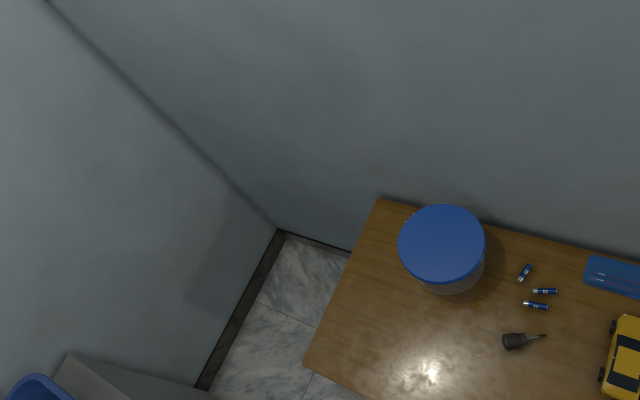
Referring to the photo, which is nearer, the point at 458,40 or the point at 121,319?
the point at 458,40

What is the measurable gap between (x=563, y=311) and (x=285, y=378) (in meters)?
1.32

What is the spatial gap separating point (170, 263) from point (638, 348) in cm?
148.1

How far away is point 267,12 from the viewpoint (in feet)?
2.81

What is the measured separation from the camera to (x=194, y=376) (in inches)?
80.79

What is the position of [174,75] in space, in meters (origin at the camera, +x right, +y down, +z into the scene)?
(-0.397, -0.340, 1.278)

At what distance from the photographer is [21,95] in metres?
1.23

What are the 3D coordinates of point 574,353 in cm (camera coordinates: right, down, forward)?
(54.0, 32.6, 99.3)

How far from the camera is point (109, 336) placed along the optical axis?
1.63 meters

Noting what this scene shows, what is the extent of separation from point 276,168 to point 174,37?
0.58 meters

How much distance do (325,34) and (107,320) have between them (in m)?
1.29

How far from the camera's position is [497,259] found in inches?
45.28

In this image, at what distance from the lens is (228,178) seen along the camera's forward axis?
1.94 meters

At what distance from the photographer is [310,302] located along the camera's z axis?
2.16 m

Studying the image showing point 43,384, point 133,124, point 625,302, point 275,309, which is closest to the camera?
point 625,302

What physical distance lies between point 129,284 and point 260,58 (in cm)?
103.9

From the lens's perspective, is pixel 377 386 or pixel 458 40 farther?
pixel 377 386

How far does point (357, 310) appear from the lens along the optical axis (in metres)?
1.22

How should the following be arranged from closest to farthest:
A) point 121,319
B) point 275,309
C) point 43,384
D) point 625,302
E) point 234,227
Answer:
point 625,302, point 43,384, point 121,319, point 234,227, point 275,309

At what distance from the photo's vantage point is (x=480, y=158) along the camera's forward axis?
0.97 meters

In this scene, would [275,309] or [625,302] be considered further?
[275,309]

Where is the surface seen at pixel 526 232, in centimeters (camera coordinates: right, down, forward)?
(51.5, 8.1, 116.9)

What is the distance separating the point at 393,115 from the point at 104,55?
3.003 feet
